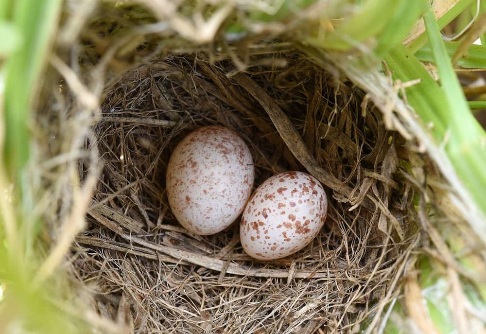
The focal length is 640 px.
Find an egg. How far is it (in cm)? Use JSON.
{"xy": [209, 179], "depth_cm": 9.8}
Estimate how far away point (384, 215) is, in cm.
8.8
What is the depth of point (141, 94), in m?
0.098
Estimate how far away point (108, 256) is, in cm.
9.3
